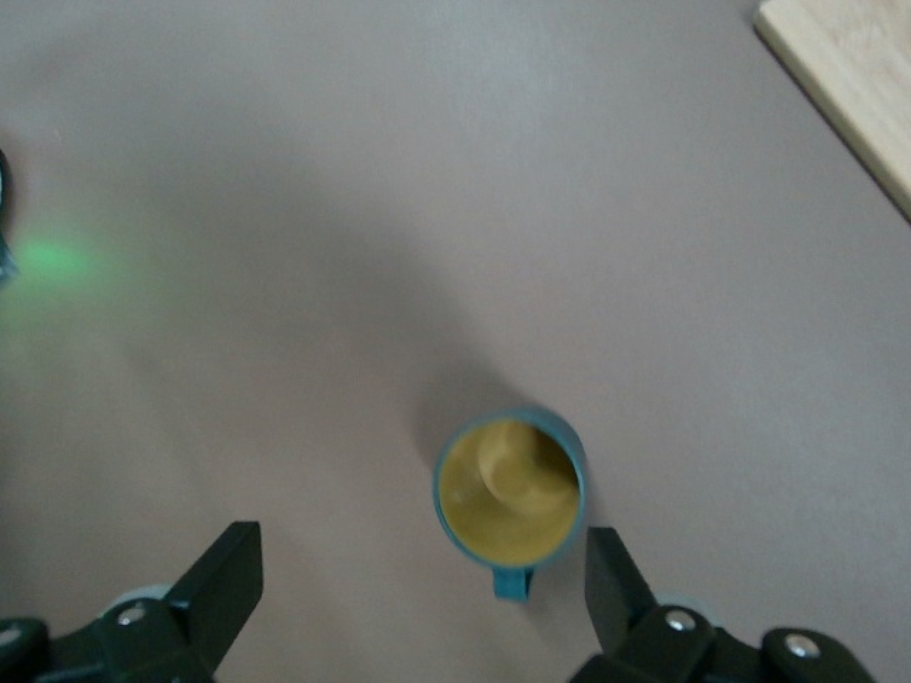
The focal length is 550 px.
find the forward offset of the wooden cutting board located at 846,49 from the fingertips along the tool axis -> In the gripper's forward direction, the gap from the tips to the wooden cutting board located at 846,49 measures 7.2 inches.
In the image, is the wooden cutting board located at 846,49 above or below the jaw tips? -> The wooden cutting board located at 846,49 appears above the jaw tips in the image.
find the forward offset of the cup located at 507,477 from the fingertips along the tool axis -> In the gripper's forward direction, the gap from the tips to the cup located at 507,477 measures 8.5 inches.
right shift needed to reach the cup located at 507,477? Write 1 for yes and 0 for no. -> 1
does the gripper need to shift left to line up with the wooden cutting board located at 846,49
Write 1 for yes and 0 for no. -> 0
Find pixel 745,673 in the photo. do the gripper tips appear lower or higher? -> In the photo, the gripper tips appear higher than pixel 745,673.
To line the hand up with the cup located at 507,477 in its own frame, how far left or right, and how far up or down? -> In the gripper frame, pointing the fingers straight at the cup located at 507,477 calls for a shift of 1.7 inches to the right and 1.9 inches down.
